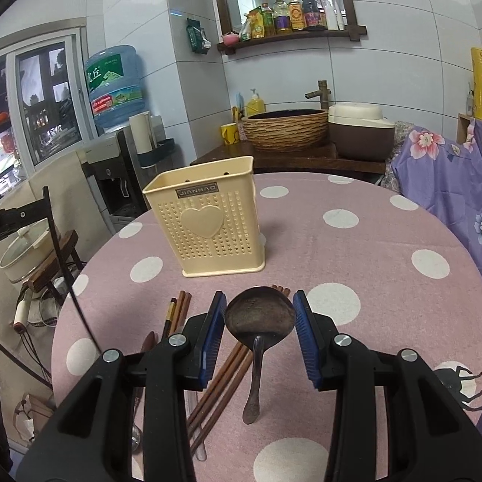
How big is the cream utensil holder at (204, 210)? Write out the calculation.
Real size ≈ 16.9 cm
Edges: (196, 165), (210, 275)
Size in pixels = √((210 - 196)² + (275 - 165)²) = 111 px
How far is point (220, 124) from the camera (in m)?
1.101
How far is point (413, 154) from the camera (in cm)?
58.9
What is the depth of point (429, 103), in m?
0.745
